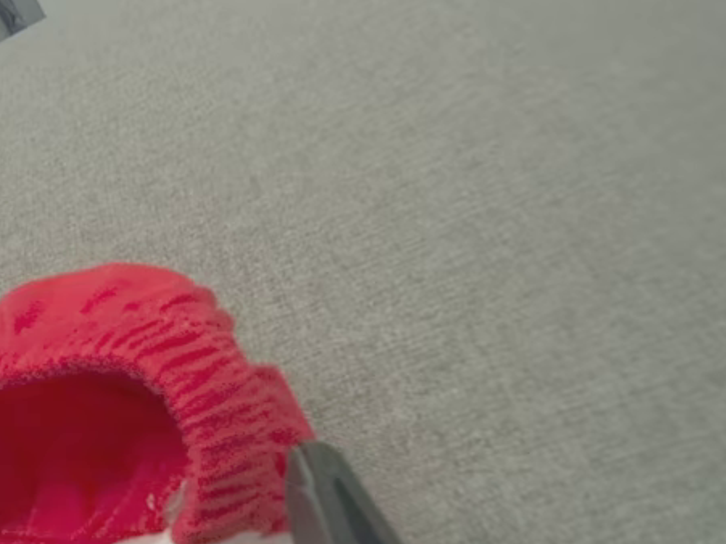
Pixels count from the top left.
Say the depth of the spot at (156, 171). Use inches. A rough figure will do. Format: JSON
Answer:
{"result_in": 9}
Please tell me the depth of the spot at (541, 84) as seen from the camera. Use inches. A rough figure will do. Format: JSON
Answer:
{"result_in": 8}
distance from camera to the spot at (121, 343) (inches)? A rough figure will do. Format: JSON
Answer:
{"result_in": 4}
